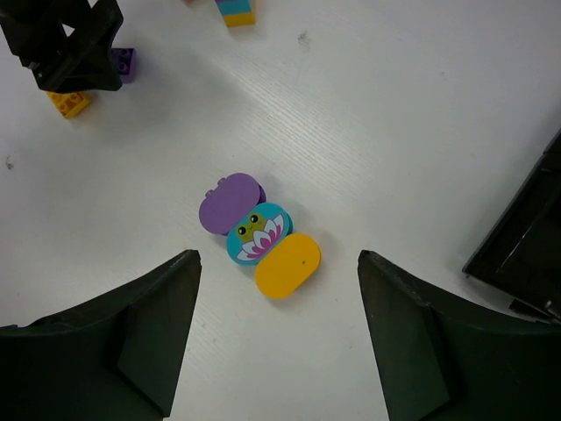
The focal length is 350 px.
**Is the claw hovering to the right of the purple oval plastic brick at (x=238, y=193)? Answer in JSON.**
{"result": true}

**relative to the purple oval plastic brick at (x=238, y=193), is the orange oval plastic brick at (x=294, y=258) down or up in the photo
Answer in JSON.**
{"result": "down"}

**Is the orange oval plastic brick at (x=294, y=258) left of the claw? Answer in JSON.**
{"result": false}

